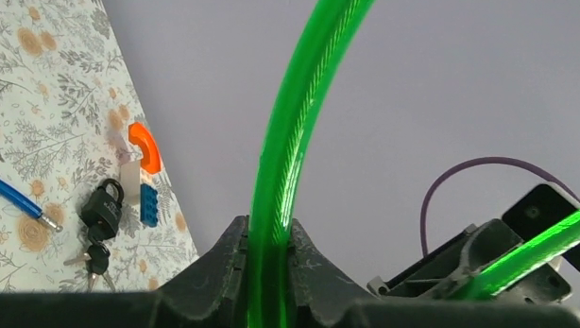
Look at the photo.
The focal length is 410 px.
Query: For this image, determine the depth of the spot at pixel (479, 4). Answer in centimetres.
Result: The spot at pixel (479, 4) sits about 71.6 cm away.
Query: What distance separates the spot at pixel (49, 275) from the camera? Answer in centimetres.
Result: 45.1 cm.
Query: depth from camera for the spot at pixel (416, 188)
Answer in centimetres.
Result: Depth: 78.9 cm.
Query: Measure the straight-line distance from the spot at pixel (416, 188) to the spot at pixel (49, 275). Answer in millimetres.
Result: Around 625 mm.
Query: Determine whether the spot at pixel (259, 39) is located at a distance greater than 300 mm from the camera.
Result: Yes.
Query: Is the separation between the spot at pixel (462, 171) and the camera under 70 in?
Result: Yes.
